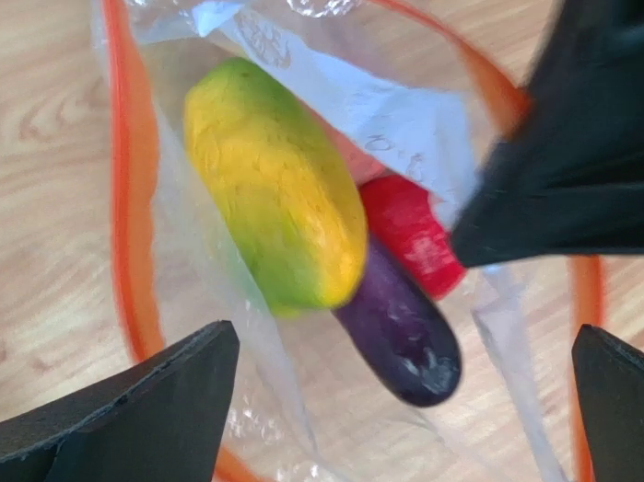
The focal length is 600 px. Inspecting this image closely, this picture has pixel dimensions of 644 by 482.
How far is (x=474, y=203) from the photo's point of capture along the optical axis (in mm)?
164

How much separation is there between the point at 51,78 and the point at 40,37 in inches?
0.89

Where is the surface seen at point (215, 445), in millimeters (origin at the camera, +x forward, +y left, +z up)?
(135, 23, -45)

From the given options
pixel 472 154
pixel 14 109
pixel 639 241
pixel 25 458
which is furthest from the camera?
pixel 14 109

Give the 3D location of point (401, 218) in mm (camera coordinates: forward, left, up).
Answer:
(292, -39, 11)

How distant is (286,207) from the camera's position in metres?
0.244

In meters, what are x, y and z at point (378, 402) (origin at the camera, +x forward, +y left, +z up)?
(0.384, -0.037, -0.105)

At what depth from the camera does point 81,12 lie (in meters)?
0.353

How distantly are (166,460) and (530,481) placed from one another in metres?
0.368

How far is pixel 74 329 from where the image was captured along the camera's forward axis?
35.4 centimetres

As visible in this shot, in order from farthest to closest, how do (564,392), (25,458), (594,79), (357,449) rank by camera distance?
(564,392) → (357,449) → (594,79) → (25,458)

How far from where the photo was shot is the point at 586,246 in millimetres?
156

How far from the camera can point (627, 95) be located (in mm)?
122

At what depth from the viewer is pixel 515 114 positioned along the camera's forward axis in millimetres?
153

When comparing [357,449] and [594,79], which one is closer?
[594,79]

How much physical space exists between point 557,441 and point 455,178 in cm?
31.0

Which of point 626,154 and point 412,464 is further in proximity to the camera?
point 412,464

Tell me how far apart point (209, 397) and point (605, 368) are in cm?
8.3

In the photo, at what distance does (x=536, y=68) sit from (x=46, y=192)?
0.289 metres

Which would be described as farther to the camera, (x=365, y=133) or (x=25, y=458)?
(x=365, y=133)

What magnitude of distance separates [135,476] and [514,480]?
0.371m

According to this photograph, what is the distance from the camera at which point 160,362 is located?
11.6 cm

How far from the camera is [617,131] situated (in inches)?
5.11
